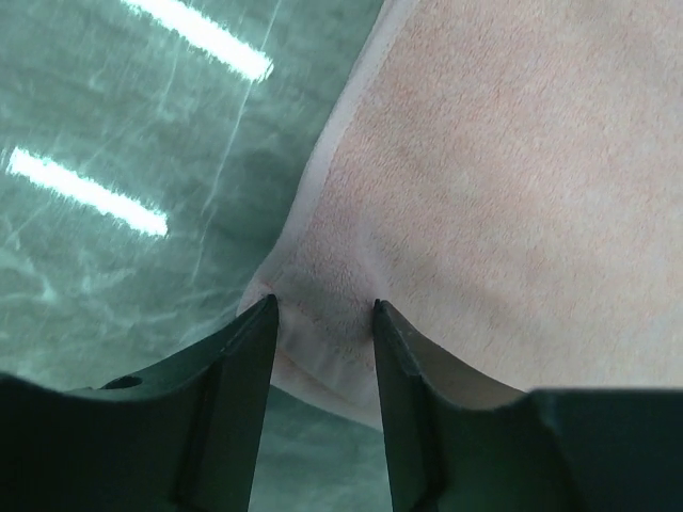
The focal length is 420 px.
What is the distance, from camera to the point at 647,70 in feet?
0.519

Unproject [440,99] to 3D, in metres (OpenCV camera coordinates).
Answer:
(0.034, -0.055, 0.143)

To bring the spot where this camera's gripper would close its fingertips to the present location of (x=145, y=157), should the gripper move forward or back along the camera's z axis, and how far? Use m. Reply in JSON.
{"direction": "back", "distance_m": 0.018}

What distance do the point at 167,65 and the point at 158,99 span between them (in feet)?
0.034

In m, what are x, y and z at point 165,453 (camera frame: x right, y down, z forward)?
(-0.026, 0.029, 0.061)

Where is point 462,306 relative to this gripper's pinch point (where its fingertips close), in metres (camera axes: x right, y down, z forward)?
(0.055, 0.002, 0.018)

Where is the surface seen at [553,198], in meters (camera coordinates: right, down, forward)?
(0.084, -0.023, 0.163)

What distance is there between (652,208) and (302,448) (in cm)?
18.2

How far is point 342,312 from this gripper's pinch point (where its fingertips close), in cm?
1.0

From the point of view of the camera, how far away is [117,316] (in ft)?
0.470

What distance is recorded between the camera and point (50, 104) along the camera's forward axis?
0.396 feet

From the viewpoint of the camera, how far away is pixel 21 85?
11.8 centimetres

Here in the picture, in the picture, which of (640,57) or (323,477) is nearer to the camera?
(640,57)

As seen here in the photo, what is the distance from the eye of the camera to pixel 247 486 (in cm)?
11.2

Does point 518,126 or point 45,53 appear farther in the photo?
point 518,126

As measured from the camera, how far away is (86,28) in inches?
4.63

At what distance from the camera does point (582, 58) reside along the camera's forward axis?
0.151 metres

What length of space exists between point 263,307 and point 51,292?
70 millimetres

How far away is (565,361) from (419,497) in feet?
0.484

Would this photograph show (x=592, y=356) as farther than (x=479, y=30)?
Yes

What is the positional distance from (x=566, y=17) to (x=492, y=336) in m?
0.123

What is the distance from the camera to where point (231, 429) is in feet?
0.310

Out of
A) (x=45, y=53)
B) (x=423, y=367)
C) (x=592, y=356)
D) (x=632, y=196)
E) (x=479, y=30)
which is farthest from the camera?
(x=592, y=356)

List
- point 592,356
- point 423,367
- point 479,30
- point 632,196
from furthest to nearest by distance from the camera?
1. point 592,356
2. point 632,196
3. point 479,30
4. point 423,367

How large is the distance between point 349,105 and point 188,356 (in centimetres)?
9.4

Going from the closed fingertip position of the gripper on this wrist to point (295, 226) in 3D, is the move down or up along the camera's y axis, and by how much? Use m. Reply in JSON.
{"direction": "up", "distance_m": 0.029}

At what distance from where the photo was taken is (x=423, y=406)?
65 millimetres
